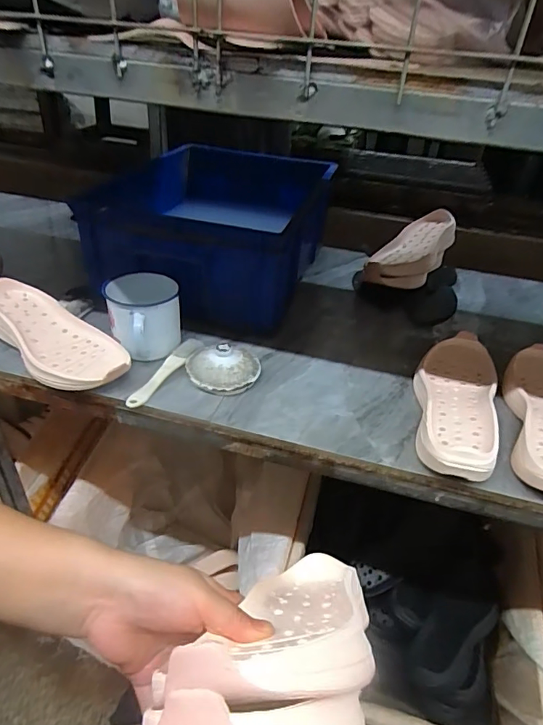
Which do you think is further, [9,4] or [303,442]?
[303,442]

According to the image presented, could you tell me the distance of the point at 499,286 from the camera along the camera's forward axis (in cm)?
95.5

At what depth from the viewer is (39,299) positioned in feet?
2.365

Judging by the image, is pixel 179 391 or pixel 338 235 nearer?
pixel 179 391

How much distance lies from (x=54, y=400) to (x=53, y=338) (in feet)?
0.311

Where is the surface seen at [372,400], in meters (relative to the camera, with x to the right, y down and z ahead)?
(0.139, 0.052, 0.642)

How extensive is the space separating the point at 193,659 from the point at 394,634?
2.935ft

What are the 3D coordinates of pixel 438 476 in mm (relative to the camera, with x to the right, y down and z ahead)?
(192, 132, 536)

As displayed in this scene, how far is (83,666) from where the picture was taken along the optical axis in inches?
47.22

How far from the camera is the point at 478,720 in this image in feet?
2.660

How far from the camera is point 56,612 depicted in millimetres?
291

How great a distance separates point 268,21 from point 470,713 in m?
1.029

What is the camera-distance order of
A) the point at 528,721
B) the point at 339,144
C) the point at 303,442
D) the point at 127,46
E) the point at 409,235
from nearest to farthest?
the point at 127,46 < the point at 303,442 < the point at 528,721 < the point at 409,235 < the point at 339,144

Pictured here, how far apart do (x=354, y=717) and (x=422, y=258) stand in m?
0.785

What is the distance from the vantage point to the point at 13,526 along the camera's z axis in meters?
0.310

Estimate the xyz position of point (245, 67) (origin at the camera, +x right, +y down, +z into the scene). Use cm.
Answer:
(-1.9, -22.1, 35.4)

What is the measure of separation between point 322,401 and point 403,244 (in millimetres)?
485

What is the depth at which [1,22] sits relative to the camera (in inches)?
15.55

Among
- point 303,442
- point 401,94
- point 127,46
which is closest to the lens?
point 401,94

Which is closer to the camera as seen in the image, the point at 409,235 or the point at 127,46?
the point at 127,46

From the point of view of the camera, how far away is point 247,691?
0.658 ft

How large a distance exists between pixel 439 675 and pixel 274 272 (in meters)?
0.700

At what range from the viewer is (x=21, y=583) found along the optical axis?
292mm
